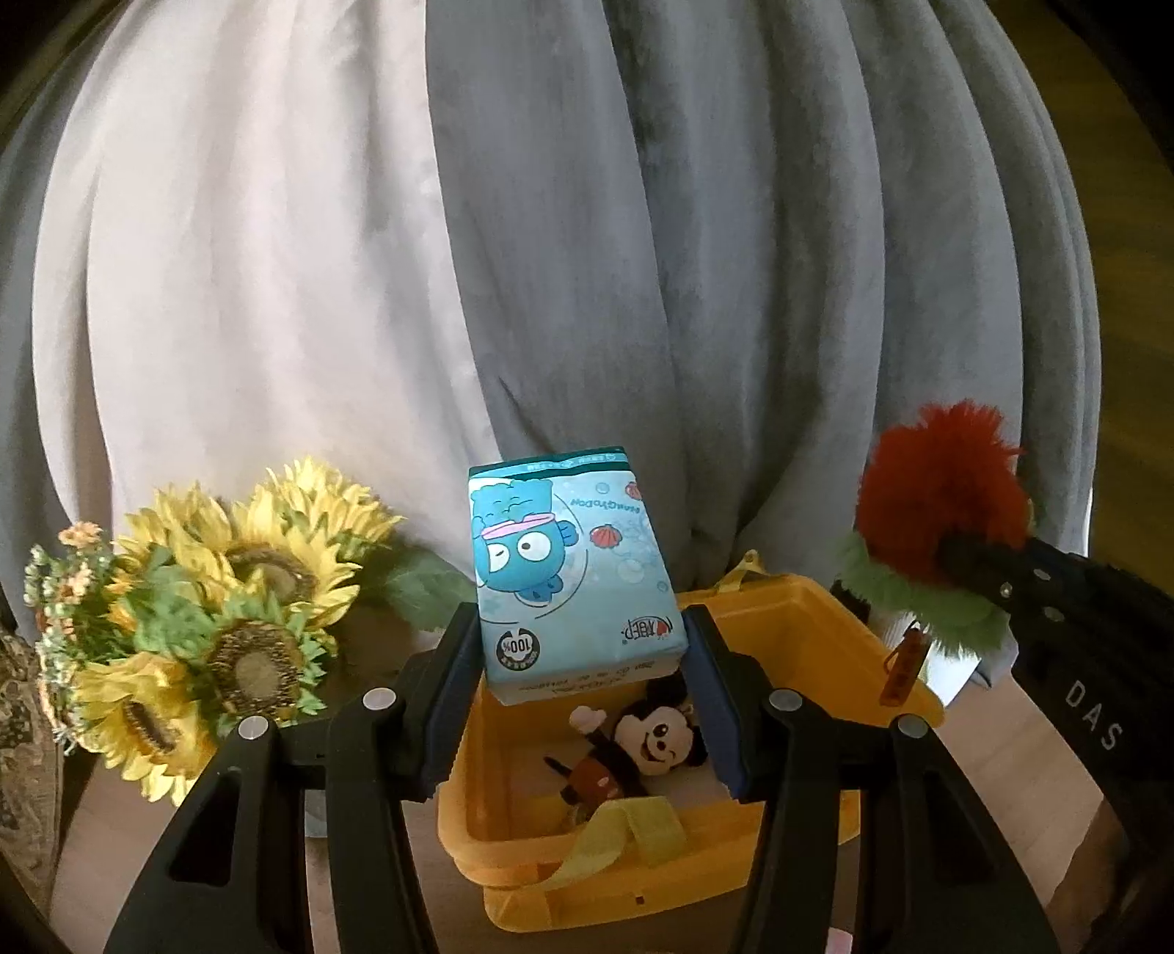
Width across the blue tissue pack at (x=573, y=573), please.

Around 4.9 centimeters, I'd say.

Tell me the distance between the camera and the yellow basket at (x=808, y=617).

Somewhere near 32.6 centimeters.

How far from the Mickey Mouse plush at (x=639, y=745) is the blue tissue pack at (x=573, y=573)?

Approximately 24.4 centimeters.

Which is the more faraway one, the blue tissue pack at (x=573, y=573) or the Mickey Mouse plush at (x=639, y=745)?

The Mickey Mouse plush is farther.

